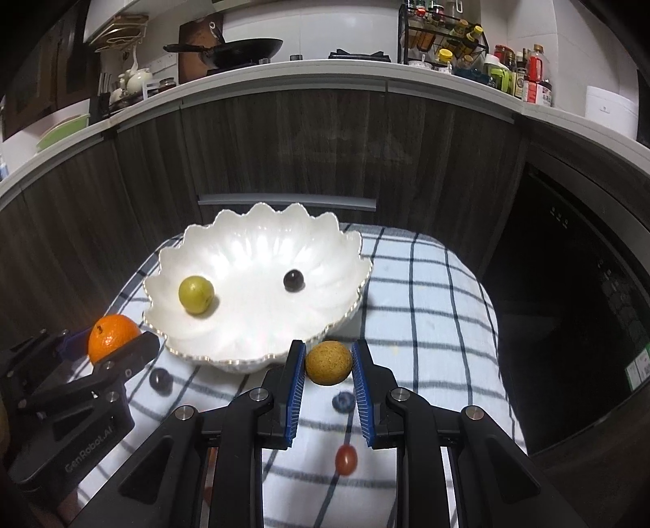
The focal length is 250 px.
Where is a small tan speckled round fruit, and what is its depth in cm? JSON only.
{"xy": [328, 362], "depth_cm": 10.3}
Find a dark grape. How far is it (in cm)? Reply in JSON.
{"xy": [161, 381], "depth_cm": 21.0}
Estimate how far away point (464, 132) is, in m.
0.489
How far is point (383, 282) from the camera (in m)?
0.354
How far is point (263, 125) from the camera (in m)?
0.562
